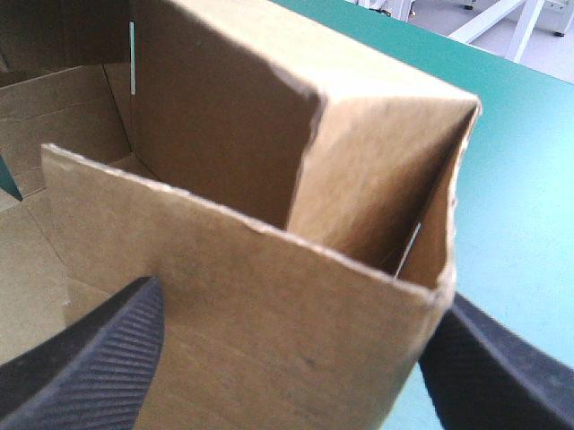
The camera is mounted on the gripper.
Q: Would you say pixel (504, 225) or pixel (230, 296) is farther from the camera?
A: pixel (504, 225)
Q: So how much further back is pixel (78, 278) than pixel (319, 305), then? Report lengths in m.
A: ~0.035 meters
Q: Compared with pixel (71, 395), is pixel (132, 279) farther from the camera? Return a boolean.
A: true
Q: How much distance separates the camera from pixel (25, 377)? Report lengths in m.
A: ~0.072 meters
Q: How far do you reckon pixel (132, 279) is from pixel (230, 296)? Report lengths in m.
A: ~0.033 meters
